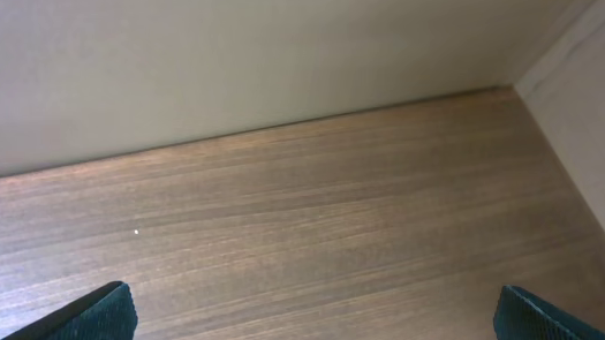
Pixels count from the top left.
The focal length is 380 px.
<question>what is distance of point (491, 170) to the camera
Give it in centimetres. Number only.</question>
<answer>54.2</answer>
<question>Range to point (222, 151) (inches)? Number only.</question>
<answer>20.0</answer>
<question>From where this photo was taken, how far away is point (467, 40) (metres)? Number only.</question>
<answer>0.477</answer>
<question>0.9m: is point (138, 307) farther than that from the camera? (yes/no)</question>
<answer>no</answer>
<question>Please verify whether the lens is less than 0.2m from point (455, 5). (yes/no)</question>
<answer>no</answer>
